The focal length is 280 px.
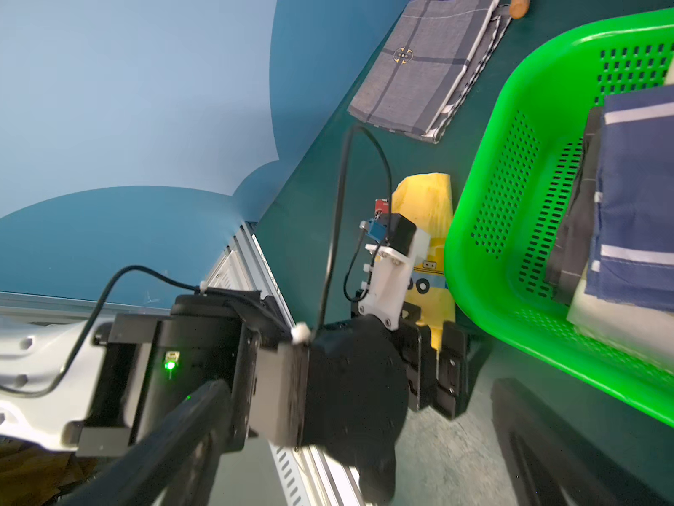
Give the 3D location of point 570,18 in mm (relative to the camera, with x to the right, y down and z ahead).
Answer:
(292, -273, 330)

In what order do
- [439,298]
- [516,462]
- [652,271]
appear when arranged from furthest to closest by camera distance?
[439,298]
[652,271]
[516,462]

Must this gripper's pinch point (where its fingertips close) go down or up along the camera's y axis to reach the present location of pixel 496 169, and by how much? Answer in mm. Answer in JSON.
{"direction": "up", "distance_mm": 122}

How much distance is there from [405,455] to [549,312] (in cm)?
21.9

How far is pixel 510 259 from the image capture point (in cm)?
30.5

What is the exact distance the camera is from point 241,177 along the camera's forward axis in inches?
24.35

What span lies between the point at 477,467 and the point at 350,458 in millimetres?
218

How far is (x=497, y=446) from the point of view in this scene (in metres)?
0.278

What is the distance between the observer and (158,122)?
496 mm

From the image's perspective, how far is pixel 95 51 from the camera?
1.342 ft

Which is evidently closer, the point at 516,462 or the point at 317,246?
the point at 516,462

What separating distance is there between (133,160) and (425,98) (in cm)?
50.8

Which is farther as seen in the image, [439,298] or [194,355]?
[439,298]

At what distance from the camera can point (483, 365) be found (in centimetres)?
30.3

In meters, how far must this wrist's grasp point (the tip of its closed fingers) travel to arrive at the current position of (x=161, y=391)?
0.114

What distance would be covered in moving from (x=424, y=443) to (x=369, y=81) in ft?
1.806

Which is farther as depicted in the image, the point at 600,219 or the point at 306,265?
the point at 306,265

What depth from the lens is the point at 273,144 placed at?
1.983 feet

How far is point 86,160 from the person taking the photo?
19.01 inches

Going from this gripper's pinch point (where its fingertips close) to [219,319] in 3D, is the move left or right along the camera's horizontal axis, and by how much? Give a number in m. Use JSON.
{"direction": "left", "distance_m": 0.074}

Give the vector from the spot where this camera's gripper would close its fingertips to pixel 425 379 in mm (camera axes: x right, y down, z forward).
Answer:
(62, 42, 119)

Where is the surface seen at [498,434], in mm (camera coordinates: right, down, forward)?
(52, 54, 90)

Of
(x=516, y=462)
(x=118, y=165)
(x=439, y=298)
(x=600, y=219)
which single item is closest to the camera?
(x=516, y=462)

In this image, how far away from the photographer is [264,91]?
1.749 feet

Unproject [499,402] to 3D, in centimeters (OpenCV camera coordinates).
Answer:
(5.1, 4.3, 8.7)

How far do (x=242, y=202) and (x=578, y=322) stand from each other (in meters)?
0.619

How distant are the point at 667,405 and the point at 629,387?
0.054ft
